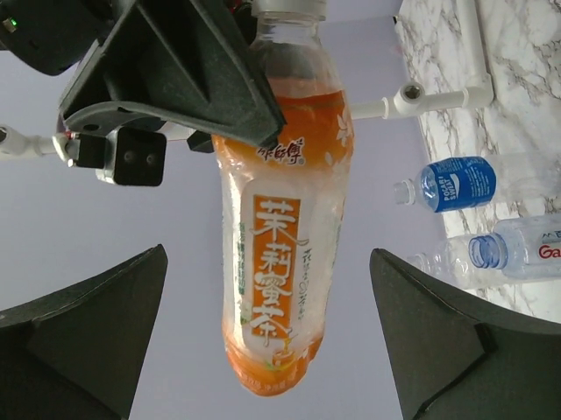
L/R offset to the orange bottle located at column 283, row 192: 7 mm right
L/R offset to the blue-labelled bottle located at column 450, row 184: 207 mm right
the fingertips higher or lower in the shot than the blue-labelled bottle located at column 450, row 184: lower
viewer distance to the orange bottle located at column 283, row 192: 144 mm
